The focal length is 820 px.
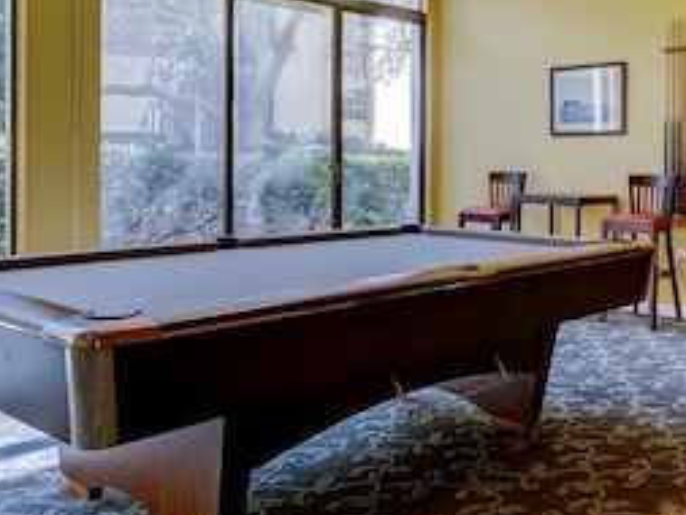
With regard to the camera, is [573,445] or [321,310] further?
[573,445]

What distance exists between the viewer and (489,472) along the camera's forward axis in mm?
3009

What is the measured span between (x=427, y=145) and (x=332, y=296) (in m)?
5.35

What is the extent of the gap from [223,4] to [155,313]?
4.21 metres

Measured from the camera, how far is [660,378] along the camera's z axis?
13.8ft

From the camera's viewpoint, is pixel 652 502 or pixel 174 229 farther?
pixel 174 229

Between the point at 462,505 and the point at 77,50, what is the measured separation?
356cm

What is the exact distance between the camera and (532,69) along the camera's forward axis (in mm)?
6496

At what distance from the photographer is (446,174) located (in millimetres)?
7281

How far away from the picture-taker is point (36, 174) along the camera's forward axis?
4.81 meters

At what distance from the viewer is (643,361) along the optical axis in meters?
4.53

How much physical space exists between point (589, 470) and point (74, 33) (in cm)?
375

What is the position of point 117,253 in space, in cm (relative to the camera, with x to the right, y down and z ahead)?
(-84, -3, 317)

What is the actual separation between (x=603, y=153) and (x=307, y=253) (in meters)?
3.60

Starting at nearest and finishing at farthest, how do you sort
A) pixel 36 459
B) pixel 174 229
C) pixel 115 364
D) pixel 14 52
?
1. pixel 115 364
2. pixel 36 459
3. pixel 14 52
4. pixel 174 229

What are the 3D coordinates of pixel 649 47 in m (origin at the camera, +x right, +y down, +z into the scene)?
(2.26, -1.55, 5.71)

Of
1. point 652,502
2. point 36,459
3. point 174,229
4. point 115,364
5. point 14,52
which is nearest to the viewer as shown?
point 115,364

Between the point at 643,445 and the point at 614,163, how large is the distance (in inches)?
130

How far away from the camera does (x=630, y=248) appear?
10.5 feet

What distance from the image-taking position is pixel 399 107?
7.09 m

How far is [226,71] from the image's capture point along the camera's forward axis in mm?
5757

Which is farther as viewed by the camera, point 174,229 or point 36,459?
point 174,229

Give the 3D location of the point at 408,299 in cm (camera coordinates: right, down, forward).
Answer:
(18, 10, 225)
